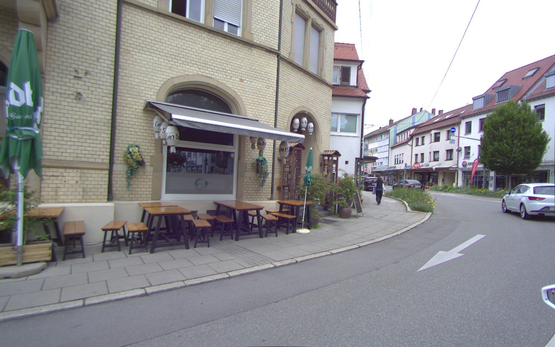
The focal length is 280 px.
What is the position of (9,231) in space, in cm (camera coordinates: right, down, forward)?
(-441, 88, 464)

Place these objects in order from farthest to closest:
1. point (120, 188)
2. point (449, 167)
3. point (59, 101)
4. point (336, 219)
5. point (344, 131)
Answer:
point (449, 167) → point (344, 131) → point (336, 219) → point (120, 188) → point (59, 101)

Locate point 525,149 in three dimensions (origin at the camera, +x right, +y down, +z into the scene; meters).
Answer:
(21.53, -2.17, 24.90)

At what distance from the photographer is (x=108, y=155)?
655cm

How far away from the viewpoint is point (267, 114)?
896cm

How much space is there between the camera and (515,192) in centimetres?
1222

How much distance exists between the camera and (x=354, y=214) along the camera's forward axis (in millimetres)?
11159

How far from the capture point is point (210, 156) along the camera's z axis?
43.9 ft

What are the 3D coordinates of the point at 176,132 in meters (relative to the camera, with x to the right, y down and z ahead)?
(-2.02, -0.81, 5.58)

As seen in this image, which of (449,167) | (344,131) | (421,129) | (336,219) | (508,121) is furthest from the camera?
(421,129)

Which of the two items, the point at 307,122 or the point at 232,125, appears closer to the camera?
the point at 232,125

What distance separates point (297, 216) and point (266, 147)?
89.6 inches

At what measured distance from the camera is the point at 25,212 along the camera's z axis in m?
4.54

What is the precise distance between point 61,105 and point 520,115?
32642 millimetres

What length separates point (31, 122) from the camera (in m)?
4.23

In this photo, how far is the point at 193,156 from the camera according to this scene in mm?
13262

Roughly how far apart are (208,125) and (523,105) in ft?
104

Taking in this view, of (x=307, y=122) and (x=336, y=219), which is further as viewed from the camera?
(x=307, y=122)

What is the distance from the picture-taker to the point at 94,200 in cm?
617

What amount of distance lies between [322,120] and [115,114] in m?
7.64

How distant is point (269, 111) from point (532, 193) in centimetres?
1058

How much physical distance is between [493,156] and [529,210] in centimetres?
1857

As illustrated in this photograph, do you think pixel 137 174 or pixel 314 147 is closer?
pixel 137 174
